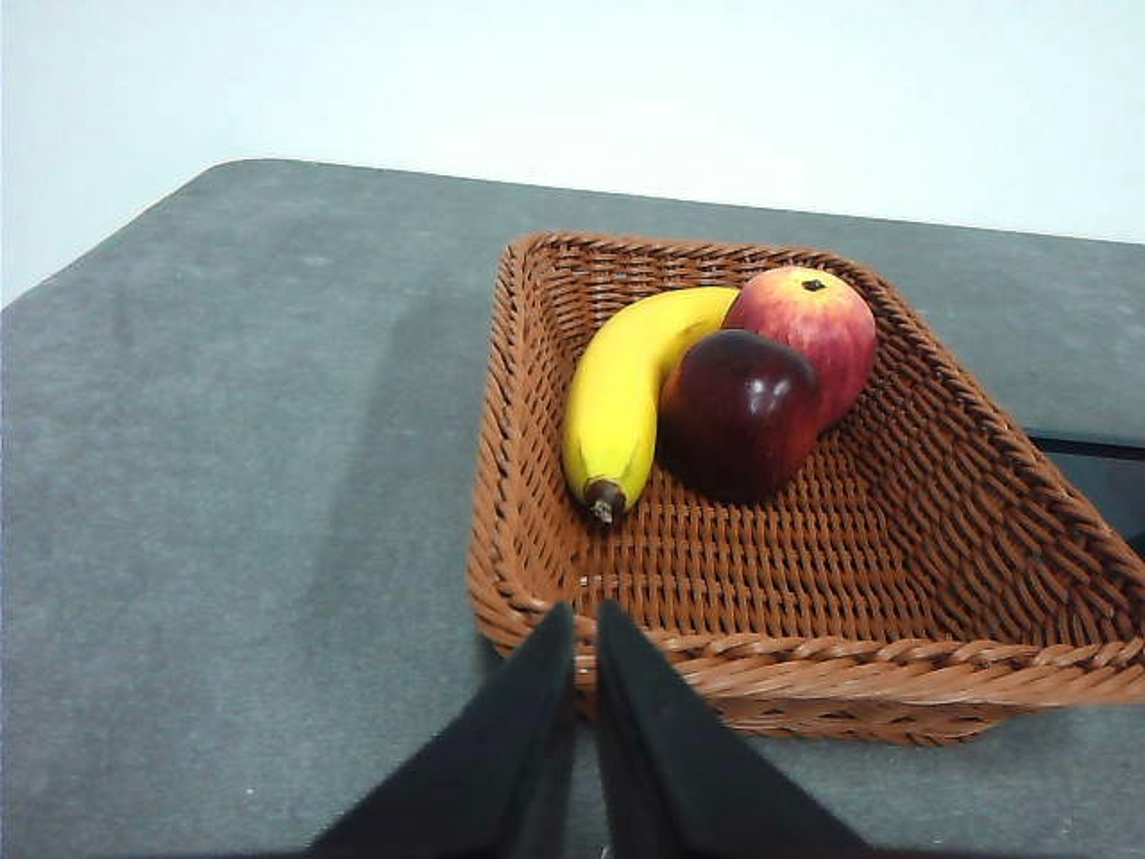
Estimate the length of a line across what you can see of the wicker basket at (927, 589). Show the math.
Actual size ≈ 19.5 cm
Edges: (478, 470), (1097, 511)
Size in pixels = √((1097 - 478)² + (511 - 470)²) = 620 px
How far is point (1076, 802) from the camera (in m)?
0.241
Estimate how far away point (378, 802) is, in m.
0.073
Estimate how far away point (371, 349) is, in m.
0.433
